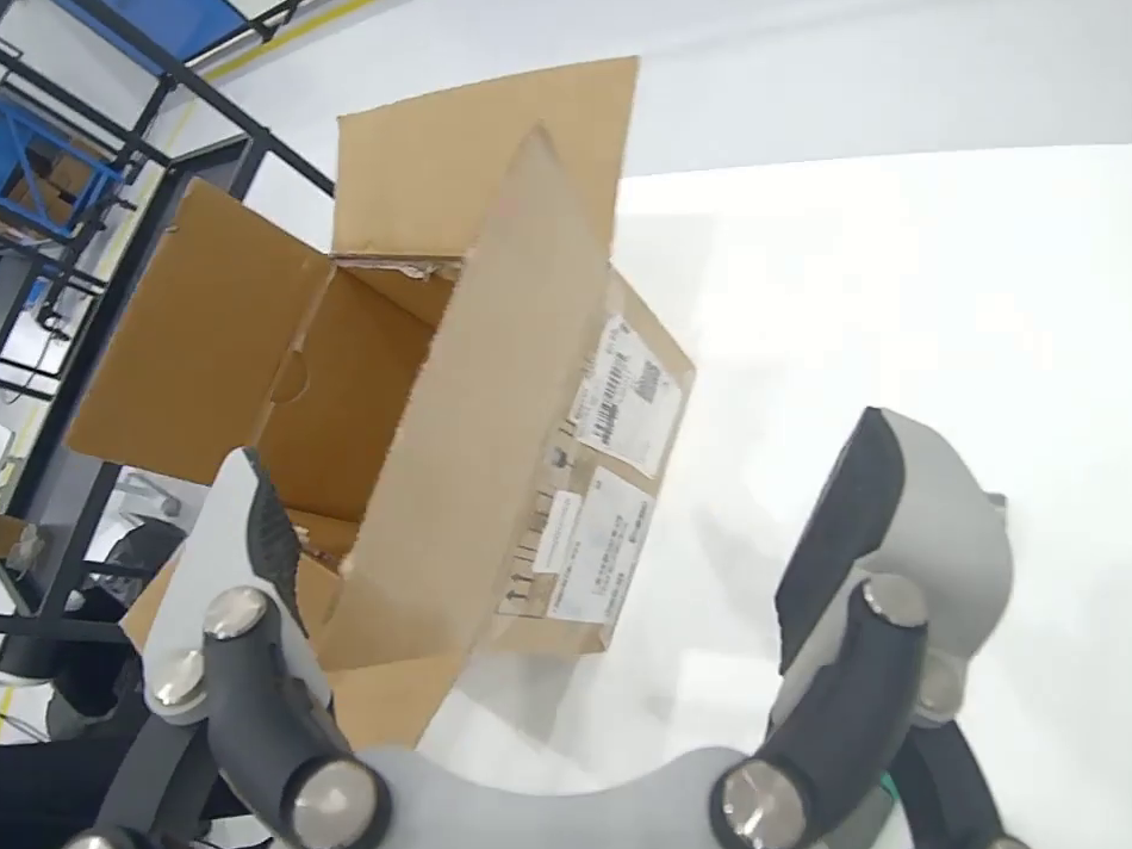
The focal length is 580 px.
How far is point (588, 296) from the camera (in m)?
0.326
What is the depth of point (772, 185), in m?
0.481
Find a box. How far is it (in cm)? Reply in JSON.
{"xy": [465, 421], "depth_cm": 25.3}
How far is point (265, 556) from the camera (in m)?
0.095
